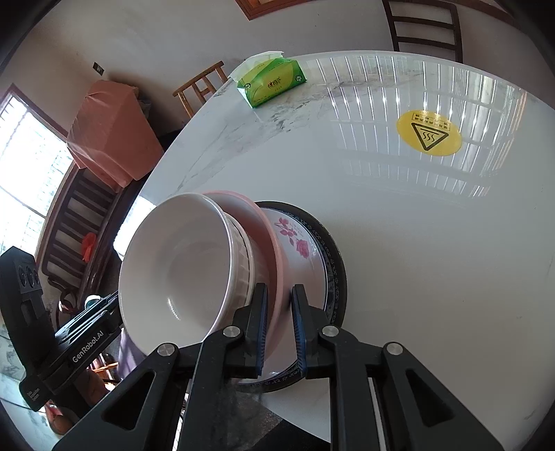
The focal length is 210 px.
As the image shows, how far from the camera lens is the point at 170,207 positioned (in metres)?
0.152

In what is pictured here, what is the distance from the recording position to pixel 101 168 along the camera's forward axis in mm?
1590

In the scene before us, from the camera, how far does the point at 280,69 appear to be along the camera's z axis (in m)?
0.340

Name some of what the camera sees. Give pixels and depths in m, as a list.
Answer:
- ribbed white bowl (243, 250): 0.119 m
- plain white bowl (180, 264): 0.167 m
- pink plate (271, 236): 0.128 m
- yellow heat-warning sticker (429, 133): 0.212 m
- green tissue pack (272, 82): 0.355 m
- blue-rimmed floral plate (330, 257): 0.175 m

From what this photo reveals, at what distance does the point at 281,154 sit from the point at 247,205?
191 mm

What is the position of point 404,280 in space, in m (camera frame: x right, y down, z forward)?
(0.119, 0.042, 0.171)

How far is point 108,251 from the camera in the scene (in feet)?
5.726

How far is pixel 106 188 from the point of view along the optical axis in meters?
1.931

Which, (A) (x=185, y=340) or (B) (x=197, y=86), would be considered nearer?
(A) (x=185, y=340)

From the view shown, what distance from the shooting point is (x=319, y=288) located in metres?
0.163

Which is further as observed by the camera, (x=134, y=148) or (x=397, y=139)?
(x=134, y=148)

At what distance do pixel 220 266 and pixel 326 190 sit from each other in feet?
0.504

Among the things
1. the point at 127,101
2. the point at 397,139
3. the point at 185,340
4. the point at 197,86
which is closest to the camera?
the point at 185,340

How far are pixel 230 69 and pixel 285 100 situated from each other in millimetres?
1175

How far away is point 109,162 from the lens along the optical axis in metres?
1.496

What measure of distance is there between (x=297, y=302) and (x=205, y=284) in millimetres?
89

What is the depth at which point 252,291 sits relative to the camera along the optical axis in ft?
0.369

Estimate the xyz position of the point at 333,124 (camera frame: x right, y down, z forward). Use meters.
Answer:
(0.087, -0.169, 0.286)
